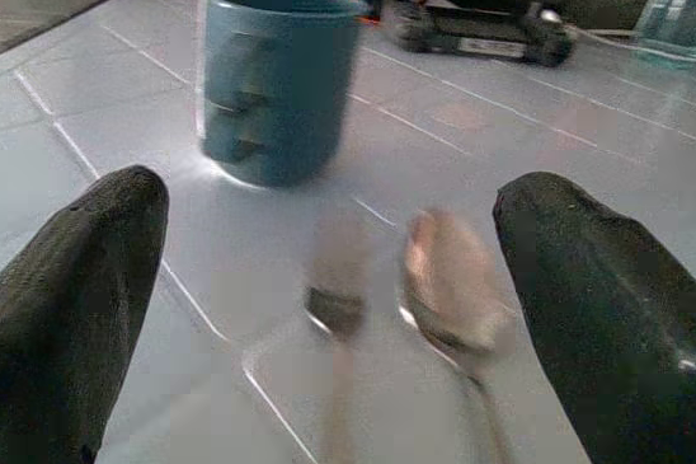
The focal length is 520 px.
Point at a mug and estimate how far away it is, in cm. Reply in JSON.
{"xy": [280, 40], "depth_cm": 20.7}
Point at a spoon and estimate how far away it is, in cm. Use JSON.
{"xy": [451, 296], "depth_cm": 18.3}
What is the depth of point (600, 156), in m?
0.340
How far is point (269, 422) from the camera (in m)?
0.146
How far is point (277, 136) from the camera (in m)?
0.236
